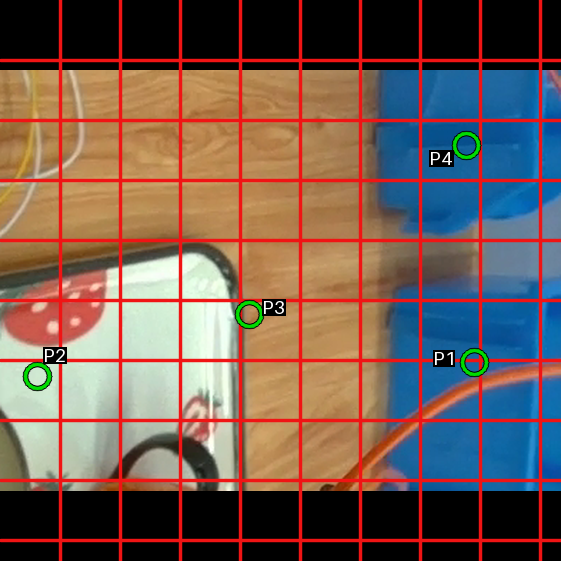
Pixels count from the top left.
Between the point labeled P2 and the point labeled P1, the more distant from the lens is the point labeled P1.
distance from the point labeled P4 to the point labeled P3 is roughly 0.189 m
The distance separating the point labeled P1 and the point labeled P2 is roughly 0.364 m.
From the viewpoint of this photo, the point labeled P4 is 0.661 m away.
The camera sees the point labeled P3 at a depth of 0.586 m.
